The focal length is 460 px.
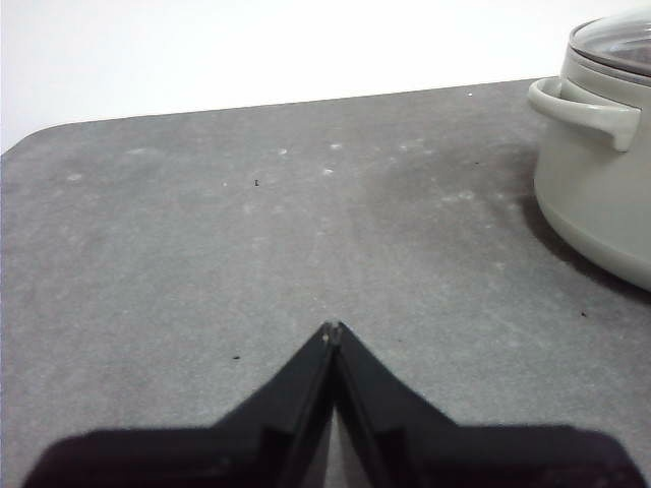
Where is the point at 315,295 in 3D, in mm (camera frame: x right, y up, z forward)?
(-12, -36, 327)

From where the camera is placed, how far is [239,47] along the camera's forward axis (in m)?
0.678

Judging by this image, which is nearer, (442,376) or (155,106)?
(442,376)

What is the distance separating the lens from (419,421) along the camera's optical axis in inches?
3.09

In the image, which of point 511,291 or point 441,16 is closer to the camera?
point 511,291

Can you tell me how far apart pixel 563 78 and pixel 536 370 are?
192 mm

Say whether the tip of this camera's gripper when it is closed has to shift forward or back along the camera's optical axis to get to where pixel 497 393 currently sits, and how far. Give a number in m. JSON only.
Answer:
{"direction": "forward", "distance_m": 0.117}

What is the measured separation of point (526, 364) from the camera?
0.869 ft

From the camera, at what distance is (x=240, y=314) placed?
31.5 cm

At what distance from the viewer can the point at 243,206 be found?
17.47 inches

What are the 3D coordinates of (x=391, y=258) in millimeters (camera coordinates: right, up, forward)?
(45, -11, 359)

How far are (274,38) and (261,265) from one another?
0.448 metres

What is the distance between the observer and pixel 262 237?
1.301ft

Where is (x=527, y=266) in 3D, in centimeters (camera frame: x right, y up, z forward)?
(14.2, -1.6, 33.9)

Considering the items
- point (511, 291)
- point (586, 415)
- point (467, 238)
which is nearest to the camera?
point (586, 415)

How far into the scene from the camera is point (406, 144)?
548mm

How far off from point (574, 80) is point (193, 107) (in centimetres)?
57.3

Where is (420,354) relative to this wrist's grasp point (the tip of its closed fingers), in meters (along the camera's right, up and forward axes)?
(0.052, -0.039, 0.143)

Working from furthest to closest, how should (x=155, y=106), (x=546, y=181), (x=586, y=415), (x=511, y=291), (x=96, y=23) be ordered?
(x=155, y=106), (x=96, y=23), (x=546, y=181), (x=511, y=291), (x=586, y=415)

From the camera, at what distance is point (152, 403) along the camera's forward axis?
259 millimetres

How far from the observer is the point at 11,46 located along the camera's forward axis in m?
0.650

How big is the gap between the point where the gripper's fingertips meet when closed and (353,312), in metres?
0.179

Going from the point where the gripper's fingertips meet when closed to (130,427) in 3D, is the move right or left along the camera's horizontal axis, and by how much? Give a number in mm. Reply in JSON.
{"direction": "left", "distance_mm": 108}

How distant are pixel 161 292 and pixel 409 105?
0.468 meters

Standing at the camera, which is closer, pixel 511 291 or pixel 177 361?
pixel 177 361

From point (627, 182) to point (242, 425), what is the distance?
0.892 ft

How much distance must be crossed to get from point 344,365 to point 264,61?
0.670m
